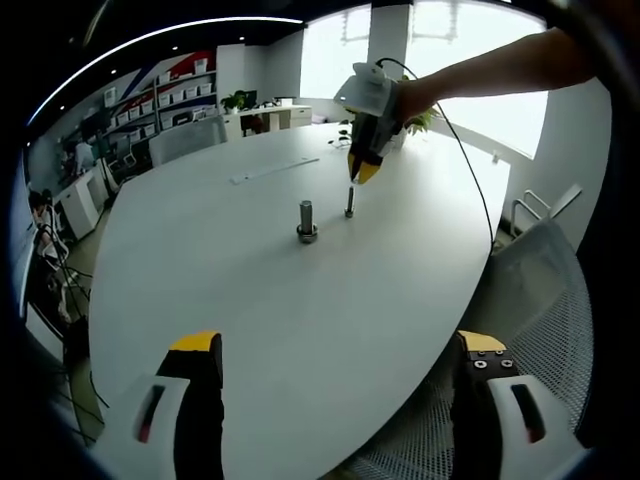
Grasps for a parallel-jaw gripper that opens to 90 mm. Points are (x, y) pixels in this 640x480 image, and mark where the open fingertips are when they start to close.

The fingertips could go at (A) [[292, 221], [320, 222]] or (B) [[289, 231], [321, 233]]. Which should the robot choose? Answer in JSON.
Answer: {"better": "A", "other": "misses"}

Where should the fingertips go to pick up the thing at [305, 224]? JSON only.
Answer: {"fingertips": [[291, 219], [321, 220]]}

